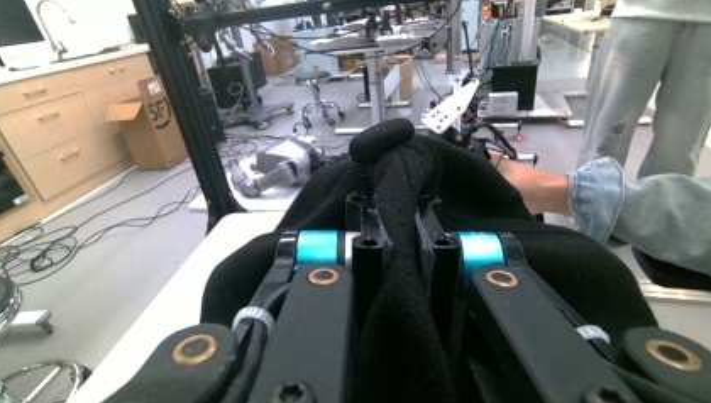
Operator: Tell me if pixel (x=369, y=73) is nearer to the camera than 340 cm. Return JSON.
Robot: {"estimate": true}
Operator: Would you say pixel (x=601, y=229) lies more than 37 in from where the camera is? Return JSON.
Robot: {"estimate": false}
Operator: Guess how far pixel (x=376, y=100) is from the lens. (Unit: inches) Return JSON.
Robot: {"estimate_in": 100.0}
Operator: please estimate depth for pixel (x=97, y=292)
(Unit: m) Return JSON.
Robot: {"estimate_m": 1.606}
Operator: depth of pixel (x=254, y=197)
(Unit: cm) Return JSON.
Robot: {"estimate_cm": 220.8}
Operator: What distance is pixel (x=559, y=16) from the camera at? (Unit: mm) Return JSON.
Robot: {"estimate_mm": 2893}
